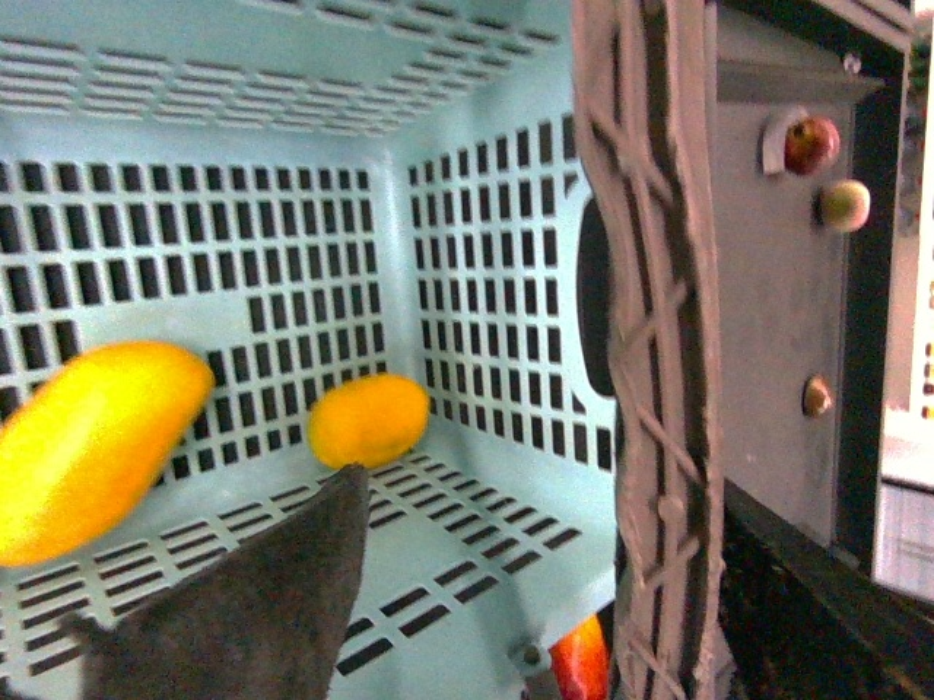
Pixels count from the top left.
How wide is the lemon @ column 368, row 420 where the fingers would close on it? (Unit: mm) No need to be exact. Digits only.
84

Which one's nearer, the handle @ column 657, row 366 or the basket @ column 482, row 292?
handle

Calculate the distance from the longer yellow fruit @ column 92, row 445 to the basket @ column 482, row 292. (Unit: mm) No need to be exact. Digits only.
217

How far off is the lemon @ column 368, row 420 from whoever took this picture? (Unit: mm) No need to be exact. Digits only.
361

